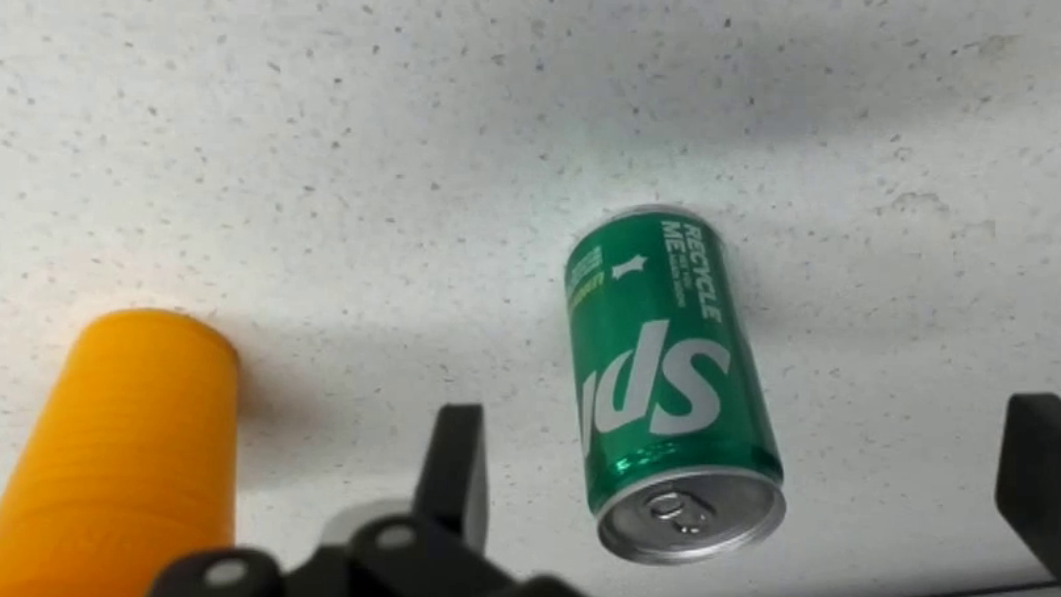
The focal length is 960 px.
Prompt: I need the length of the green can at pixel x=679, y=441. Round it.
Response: Maybe 11 cm.

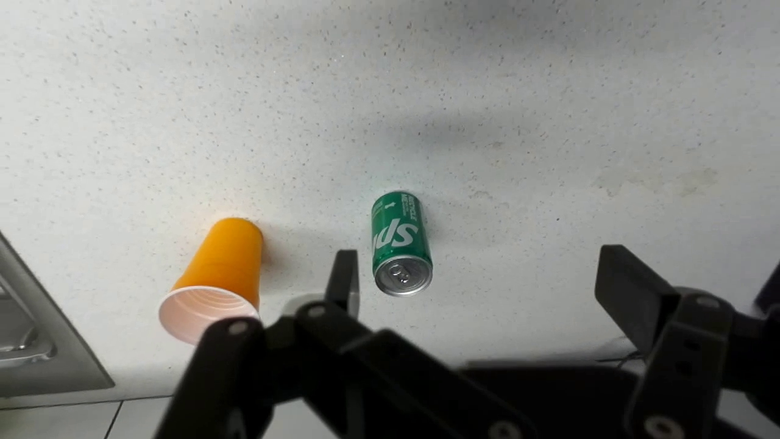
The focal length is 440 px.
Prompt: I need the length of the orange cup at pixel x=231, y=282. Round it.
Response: Maybe 13 cm.

